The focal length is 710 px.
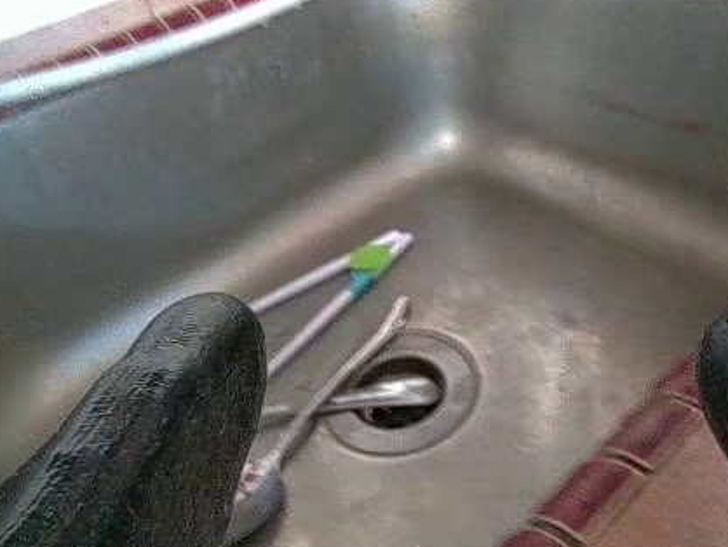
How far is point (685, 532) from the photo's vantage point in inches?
4.36

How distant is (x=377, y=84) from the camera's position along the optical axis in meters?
0.450

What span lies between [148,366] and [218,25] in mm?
330

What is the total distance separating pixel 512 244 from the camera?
428 millimetres

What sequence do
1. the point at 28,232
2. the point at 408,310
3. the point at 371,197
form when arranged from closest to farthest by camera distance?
the point at 28,232 < the point at 408,310 < the point at 371,197

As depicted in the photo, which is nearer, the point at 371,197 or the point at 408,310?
the point at 408,310

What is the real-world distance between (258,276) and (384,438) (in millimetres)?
142

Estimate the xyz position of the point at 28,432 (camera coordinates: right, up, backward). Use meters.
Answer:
(-0.163, -0.079, -0.359)

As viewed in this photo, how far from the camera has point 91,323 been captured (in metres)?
0.390

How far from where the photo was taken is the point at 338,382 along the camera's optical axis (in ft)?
1.214

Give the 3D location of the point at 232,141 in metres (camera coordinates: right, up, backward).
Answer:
(-0.074, 0.074, -0.409)

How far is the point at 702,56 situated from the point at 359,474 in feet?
0.878

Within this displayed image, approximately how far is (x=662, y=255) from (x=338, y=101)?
216 millimetres

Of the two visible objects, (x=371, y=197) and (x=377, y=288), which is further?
(x=371, y=197)

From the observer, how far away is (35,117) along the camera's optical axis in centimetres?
34.3

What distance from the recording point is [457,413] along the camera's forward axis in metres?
0.344

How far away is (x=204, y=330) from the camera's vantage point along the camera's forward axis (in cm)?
8.9

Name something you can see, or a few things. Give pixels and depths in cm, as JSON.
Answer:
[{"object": "drain", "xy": [460, 389], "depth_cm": 35.6}]
